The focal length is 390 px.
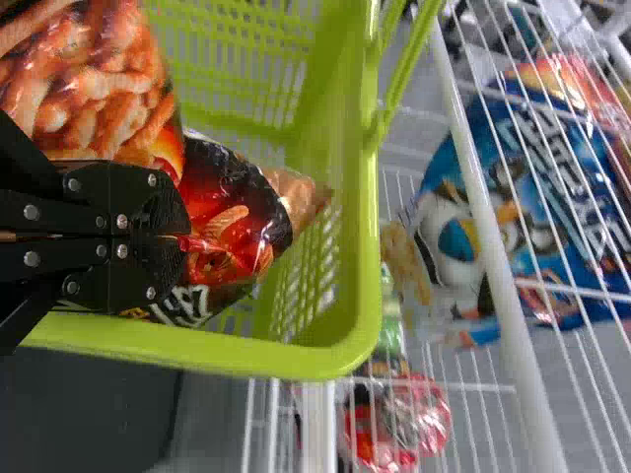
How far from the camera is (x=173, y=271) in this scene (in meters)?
0.159

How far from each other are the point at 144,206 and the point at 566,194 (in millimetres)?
361

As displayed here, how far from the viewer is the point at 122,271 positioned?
0.420 feet

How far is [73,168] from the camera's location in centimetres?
11.0

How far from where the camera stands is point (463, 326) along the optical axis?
42.5 centimetres

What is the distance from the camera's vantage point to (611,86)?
39.1cm

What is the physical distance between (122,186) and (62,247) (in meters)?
0.030

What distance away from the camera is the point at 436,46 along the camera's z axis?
11.70 inches

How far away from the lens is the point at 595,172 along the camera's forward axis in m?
0.345

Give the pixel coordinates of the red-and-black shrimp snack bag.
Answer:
(222, 222)

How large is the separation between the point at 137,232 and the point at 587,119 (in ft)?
1.327

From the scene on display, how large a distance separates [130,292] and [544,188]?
0.370m

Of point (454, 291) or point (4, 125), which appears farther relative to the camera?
point (454, 291)

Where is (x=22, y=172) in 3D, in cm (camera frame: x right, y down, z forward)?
(-7.5, -1.5, 9.7)

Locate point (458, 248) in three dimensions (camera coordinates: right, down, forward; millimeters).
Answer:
(150, 16, 420)

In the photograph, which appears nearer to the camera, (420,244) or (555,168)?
(555,168)

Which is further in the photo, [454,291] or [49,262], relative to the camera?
[454,291]

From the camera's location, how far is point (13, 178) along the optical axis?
3.85 inches
